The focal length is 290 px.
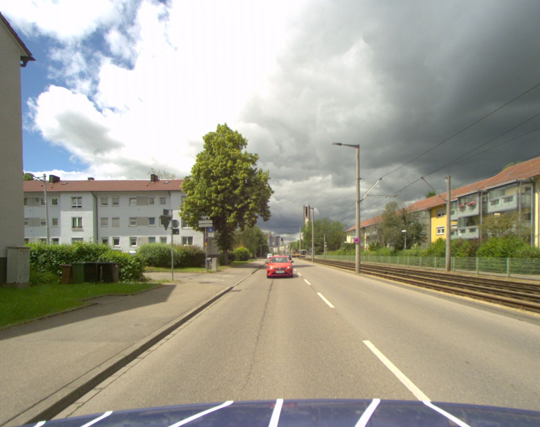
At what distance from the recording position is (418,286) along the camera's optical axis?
519 inches

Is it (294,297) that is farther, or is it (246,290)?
(246,290)

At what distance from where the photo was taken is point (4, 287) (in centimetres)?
1045

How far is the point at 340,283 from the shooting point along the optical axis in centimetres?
1464

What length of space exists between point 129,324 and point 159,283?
853cm

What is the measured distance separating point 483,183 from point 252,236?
4587 centimetres

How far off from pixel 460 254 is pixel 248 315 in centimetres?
2192

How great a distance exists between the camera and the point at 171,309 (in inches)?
320

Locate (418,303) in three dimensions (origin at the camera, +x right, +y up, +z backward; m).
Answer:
(4.71, -2.83, -8.53)

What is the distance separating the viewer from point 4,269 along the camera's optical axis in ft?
34.8

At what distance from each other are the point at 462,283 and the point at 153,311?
15235mm

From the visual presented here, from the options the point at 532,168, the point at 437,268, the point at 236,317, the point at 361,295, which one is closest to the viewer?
the point at 236,317

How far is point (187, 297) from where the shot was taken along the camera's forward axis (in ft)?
34.1

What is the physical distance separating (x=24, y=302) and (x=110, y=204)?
33675 mm

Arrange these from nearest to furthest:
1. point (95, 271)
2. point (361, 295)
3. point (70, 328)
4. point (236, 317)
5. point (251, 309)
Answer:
point (70, 328) → point (236, 317) → point (251, 309) → point (361, 295) → point (95, 271)

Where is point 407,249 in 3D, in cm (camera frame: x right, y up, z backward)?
(1695, -444, -3417)

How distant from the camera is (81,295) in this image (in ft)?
31.6

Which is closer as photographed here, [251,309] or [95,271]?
[251,309]

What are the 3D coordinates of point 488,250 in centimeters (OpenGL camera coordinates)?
(1551, -263, -1947)

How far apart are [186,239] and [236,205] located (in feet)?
34.3

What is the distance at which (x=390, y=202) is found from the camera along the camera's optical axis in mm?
37895

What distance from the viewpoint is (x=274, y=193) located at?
33.9 meters

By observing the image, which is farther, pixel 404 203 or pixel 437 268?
pixel 404 203
